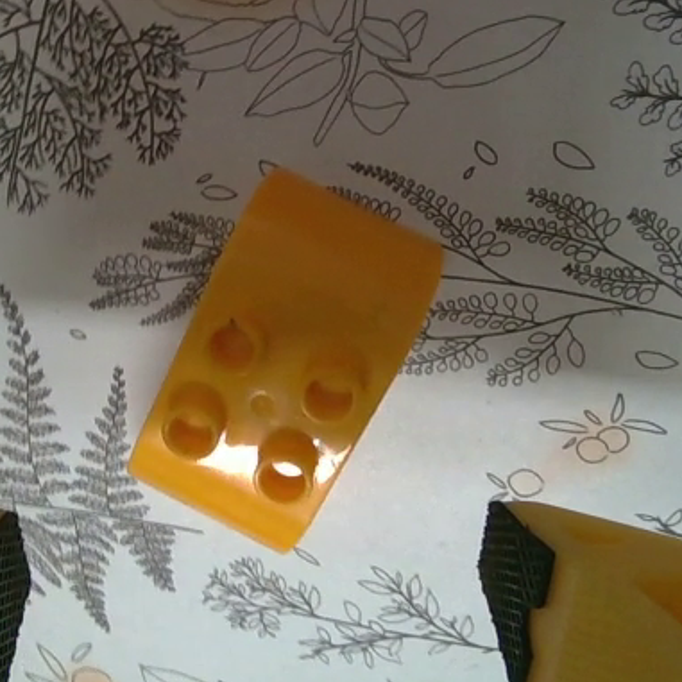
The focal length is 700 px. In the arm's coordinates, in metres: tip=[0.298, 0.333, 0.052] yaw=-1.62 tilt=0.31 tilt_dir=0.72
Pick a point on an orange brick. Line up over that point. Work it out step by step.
Orange brick: pixel (285, 362)
Where the gripper would land: (275, 479)
Offset right in the picture: about 0.001 m
Offset up in the picture: about 0.018 m
Picture right, in the arm's axes = (cos(yaw), sin(yaw)) = (cos(-1.62), sin(-1.62)) = (-0.049, -0.999)
Picture up, in the arm's axes = (-sin(yaw), cos(yaw)) = (0.999, -0.049)
Move = offset right * picture right + offset up * picture up = 0.001 * (-0.049, -0.999) + 0.018 * (0.999, -0.049) = (0.018, -0.002) m
New position = tip + move = (0.298, 0.333) + (0.018, -0.002) = (0.316, 0.331) m
Distance to move = sqrt(0.018^2 + (-0.002)^2) = 0.018 m
Already lined up (within 0.02 m)? 0.018 < 0.02, so yes
